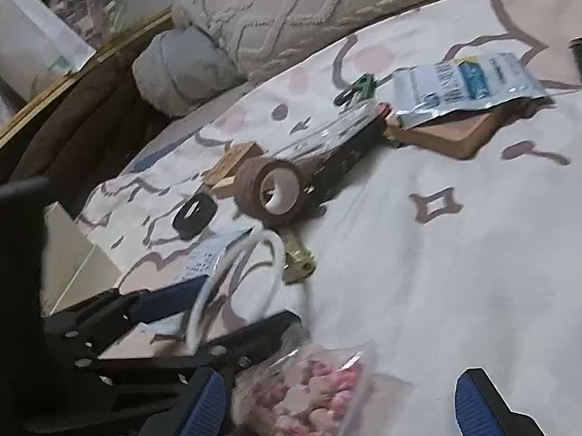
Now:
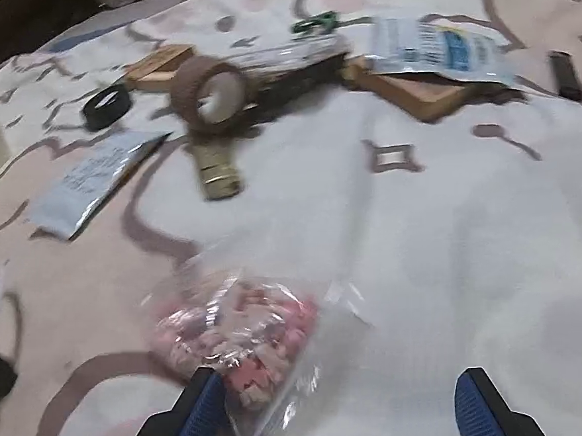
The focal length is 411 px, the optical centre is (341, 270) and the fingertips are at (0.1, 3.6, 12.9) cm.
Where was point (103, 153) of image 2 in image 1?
[197, 260]
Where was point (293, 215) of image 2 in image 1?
[355, 282]
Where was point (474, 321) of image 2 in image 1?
[515, 345]
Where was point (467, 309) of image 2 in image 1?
[509, 334]
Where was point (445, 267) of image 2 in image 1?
[488, 298]
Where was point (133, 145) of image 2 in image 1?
[220, 248]
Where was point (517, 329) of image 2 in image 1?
[557, 343]
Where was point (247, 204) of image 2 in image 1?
[318, 282]
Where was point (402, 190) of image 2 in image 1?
[446, 234]
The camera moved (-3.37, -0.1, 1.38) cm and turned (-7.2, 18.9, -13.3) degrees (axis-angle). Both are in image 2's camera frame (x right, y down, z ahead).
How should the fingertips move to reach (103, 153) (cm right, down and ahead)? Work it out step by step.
Same point in image 1: (197, 260)
Lens distortion: too large to triangulate
Depth by eye ≈ 22.2 cm
Right of the camera ≈ -15.2 cm
Down from the camera ≈ -7.5 cm
From the fingertips = (right, down, depth) − fingertips = (-15.2, -7.5, 22.2) − (0.1, 3.6, 12.9) = (-15.3, -11.1, 9.3) cm
Between the fingers? no
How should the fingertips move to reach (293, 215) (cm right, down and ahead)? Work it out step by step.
Same point in image 1: (355, 282)
Lens distortion: small
With the camera's turn undone = (355, 282) rotated by (7.2, -18.9, 13.3) degrees = (219, 216)
Disparity in x = 219 − 293 = -74 px
Pixels from centre = 219 − 341 = -122 px
Depth = (focal length × move right − pixels from centre × move ahead) / disparity = (411 × (-3.37) − (-122) × 1.38) / (-74) = (-1385.07 − (-168.36)) / (-74) = -1216.71 / (-74) = 16.4 cm
Right of the camera = (x − centre x) × depth / focal length = (293 − 341) × 16.4 / 411 = -1.9 cm
Down from the camera = (y − centre y) × depth / focal length = (215 − 270) × 16.4 / 411 = -2.2 cm
From the fingertips = (right, down, depth) − fingertips = (-1.9, -2.2, 16.4) − (0.1, 3.6, 12.9) = (-2.0, -5.8, 3.5) cm
Between the fingers? no
